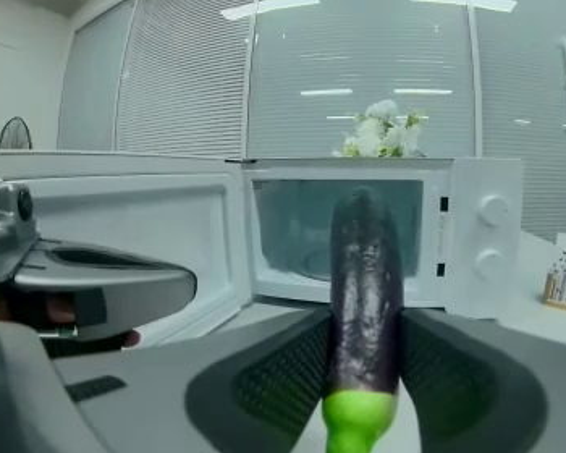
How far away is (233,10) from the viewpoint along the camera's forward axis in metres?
1.08

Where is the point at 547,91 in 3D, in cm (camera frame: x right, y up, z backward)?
(112.7, 58.7, -54.7)

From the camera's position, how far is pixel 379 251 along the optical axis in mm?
114

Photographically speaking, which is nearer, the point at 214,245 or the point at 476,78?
the point at 214,245

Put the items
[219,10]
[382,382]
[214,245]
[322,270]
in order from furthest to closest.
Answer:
1. [219,10]
2. [322,270]
3. [214,245]
4. [382,382]

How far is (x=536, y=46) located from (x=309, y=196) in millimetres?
1270

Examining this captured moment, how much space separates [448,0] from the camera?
64.3 cm

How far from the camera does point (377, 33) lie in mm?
820

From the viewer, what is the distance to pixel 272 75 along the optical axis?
1.06 meters

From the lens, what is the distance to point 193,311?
347mm

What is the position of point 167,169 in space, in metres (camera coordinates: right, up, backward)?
(-0.141, 0.064, -0.294)

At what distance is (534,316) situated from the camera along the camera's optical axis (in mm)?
249

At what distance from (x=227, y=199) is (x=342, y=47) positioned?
967mm

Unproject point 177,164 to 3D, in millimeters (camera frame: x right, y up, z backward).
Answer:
(-134, 73, -304)

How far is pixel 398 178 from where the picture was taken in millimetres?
316

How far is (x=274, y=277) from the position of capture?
459 millimetres

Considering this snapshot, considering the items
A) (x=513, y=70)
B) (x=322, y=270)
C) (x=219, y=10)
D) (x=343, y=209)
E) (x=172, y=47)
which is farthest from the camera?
(x=172, y=47)

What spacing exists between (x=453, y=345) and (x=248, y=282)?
0.40 metres

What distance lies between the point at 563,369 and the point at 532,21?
1493mm

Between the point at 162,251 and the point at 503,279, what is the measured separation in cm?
45.5

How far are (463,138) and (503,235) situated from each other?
0.80 meters

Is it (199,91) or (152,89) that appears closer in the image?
(199,91)

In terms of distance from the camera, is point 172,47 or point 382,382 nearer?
point 382,382
